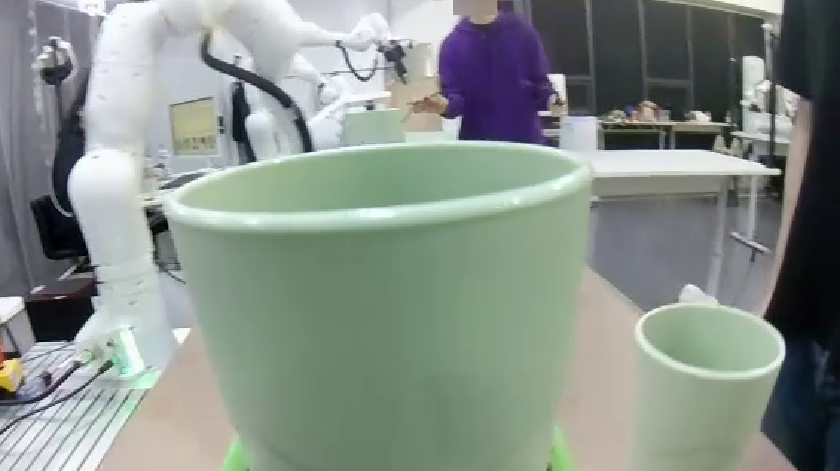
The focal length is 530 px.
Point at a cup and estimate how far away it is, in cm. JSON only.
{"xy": [385, 290], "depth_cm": 6.3}
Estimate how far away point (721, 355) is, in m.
0.27
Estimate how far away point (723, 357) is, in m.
0.27
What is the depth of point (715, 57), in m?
5.11
